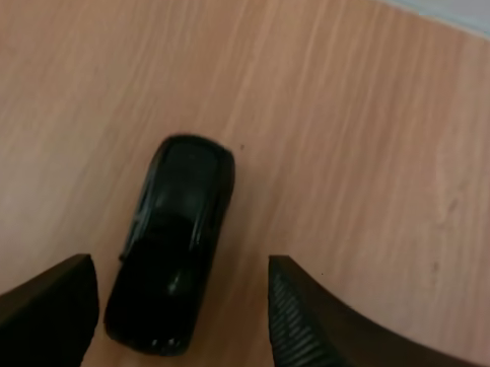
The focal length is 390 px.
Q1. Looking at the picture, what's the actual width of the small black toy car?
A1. ~2.7 cm

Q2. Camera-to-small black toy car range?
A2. ~11.8 cm

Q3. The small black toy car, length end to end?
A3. ~6.8 cm

